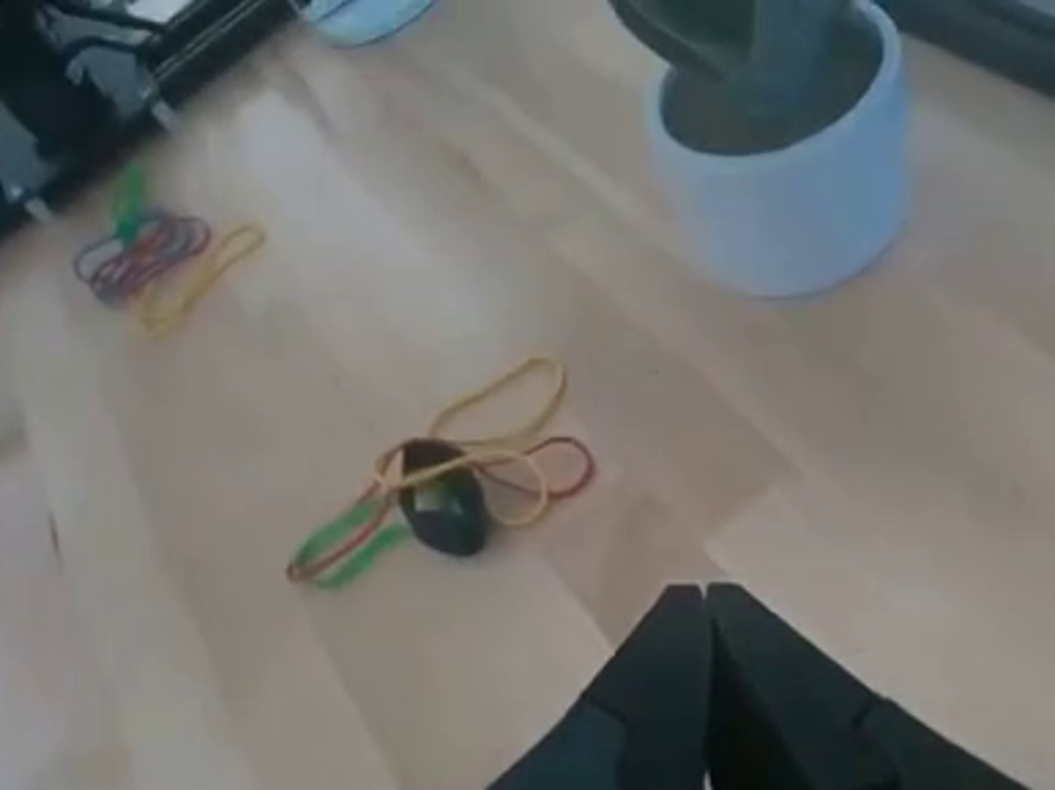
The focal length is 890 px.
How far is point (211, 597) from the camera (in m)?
0.396
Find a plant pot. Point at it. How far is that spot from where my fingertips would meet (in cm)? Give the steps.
Where the fingertips would meet: at (695, 636), depth ≈ 10.9 cm
Plant pot: at (788, 209), depth ≈ 33.0 cm
Forward = object depth - fingertip depth = 33.0 - 10.9 = 22.1 cm
Right of the fingertips ≈ 5.6 cm
Down from the fingertips ≈ -12.2 cm
Distance = sqrt(forward^2 + right^2 + down^2) = sqrt(22.1^2 + 5.6^2 + (-12.2)^2) = 25.9 cm
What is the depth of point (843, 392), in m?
0.341
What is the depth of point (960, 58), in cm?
40.4
